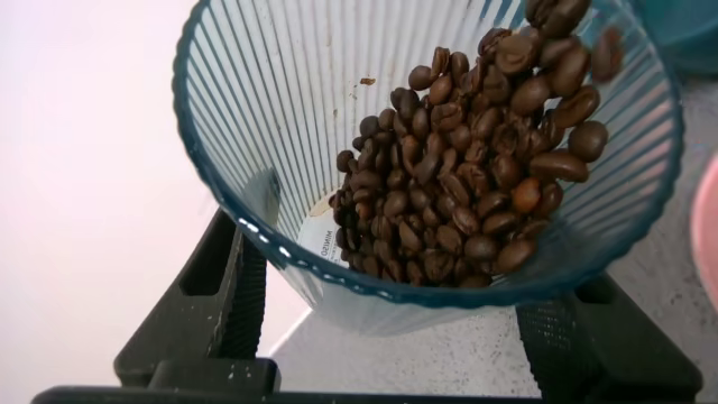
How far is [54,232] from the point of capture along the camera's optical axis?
0.409 metres

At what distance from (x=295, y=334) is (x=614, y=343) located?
575mm

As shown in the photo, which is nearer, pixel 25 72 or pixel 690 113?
pixel 690 113

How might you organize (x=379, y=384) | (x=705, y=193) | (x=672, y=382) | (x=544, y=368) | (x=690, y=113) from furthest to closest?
(x=379, y=384), (x=690, y=113), (x=705, y=193), (x=544, y=368), (x=672, y=382)

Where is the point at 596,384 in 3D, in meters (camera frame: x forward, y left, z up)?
(0.071, -0.048, -0.036)

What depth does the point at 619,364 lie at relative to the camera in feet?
0.226

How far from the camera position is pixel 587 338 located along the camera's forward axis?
74 millimetres

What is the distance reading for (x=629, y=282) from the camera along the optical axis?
0.225 m

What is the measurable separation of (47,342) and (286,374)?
1.074 ft

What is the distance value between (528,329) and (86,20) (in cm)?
40.7

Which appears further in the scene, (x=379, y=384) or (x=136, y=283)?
(x=136, y=283)

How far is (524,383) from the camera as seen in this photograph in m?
0.254

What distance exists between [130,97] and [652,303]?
1.481ft

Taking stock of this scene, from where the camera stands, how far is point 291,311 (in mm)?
565

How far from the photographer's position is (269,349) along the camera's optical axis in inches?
23.75

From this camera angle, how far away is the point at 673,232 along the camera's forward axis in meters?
0.216

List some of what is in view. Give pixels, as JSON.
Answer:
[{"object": "cup", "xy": [426, 168]}]

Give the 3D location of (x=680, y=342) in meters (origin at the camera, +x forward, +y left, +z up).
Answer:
(0.195, -0.178, -0.077)
